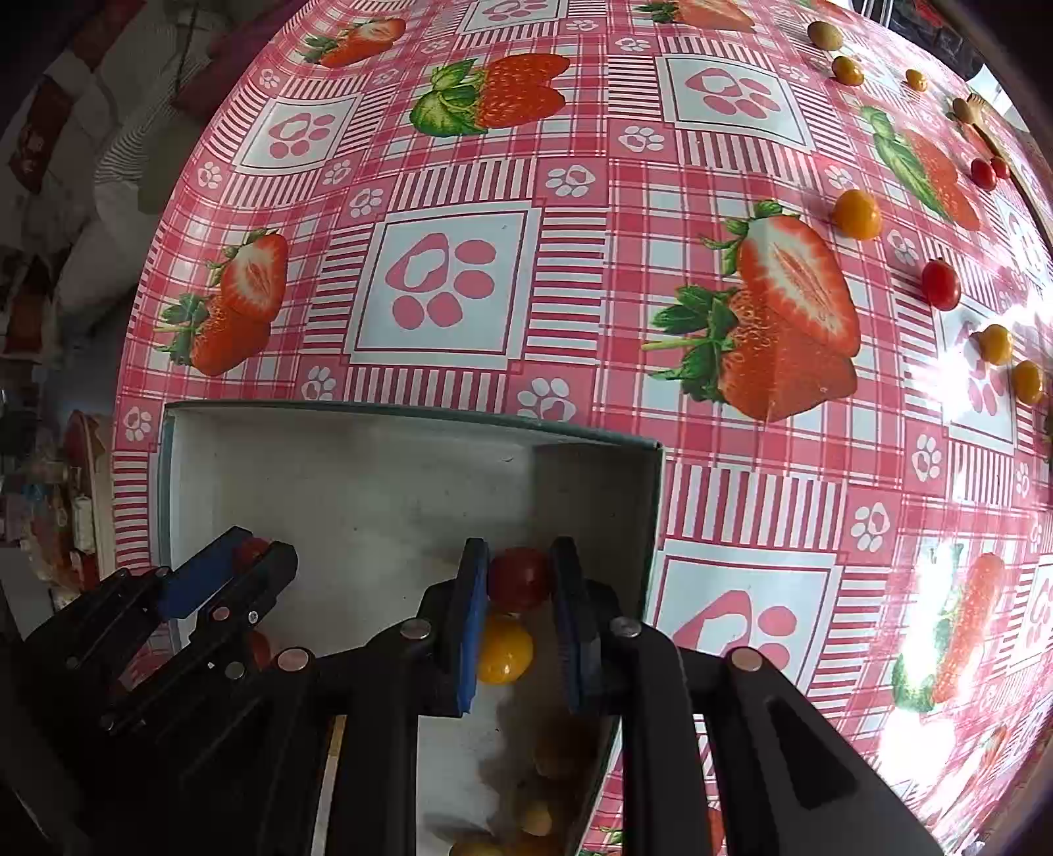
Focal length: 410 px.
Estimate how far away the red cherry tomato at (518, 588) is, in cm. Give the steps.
True size ≈ 1.9 cm
Edges: (518, 547), (518, 612)
Size in pixels = 612 − 547 = 65 px
Distance from the camera = focal length × true size ÷ size in pixels = 410 × 1.9 ÷ 65 = 12.0 cm
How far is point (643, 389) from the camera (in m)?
0.13
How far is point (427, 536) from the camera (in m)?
0.14
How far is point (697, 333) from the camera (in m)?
0.12
